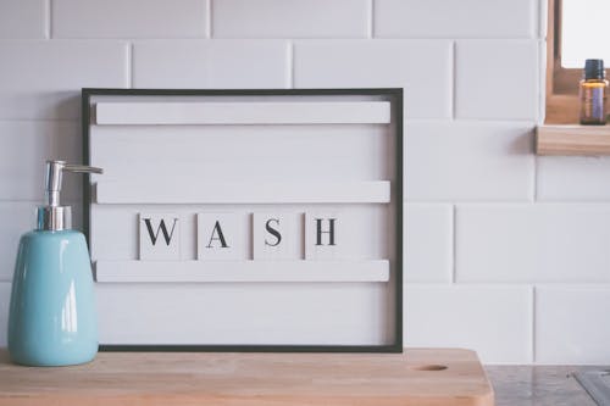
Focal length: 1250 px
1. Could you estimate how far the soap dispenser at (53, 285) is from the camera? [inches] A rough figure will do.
The camera is 43 in from the soap dispenser at (53, 285).
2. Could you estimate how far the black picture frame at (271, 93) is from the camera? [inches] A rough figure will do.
The camera is 46 in from the black picture frame at (271, 93).
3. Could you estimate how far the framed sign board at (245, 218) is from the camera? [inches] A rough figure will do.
The camera is 47 in from the framed sign board at (245, 218).
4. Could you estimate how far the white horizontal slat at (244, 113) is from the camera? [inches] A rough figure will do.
The camera is 46 in from the white horizontal slat at (244, 113).
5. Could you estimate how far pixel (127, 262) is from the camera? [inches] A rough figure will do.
The camera is 46 in from pixel (127, 262).
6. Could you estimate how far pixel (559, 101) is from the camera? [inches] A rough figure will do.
The camera is 50 in from pixel (559, 101).
